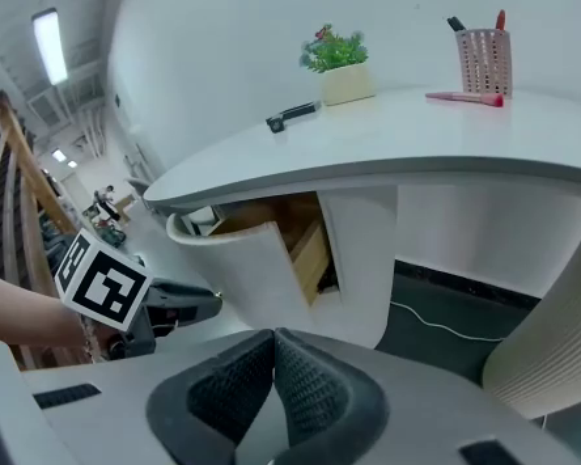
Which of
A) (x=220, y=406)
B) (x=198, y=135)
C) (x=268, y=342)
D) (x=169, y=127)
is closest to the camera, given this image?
(x=220, y=406)

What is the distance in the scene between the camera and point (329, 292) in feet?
1.18

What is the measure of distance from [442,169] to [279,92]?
2.710ft

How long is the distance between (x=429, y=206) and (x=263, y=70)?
2.754ft

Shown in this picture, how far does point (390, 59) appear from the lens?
429mm

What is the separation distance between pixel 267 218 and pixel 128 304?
290 millimetres

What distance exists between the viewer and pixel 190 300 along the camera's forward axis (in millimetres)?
218

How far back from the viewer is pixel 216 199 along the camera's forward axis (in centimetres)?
15.9

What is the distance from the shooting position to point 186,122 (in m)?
1.23

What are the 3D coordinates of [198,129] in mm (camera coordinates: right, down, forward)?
(-638, -730, 1201)

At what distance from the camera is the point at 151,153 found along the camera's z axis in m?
2.17

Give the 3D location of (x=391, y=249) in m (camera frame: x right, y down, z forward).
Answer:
(0.215, 0.036, 0.400)

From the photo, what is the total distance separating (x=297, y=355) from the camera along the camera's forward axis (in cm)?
8.2

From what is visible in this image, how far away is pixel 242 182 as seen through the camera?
0.457 feet

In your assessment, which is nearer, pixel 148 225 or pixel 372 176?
pixel 372 176

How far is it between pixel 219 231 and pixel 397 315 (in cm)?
81.1

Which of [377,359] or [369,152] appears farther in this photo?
[369,152]
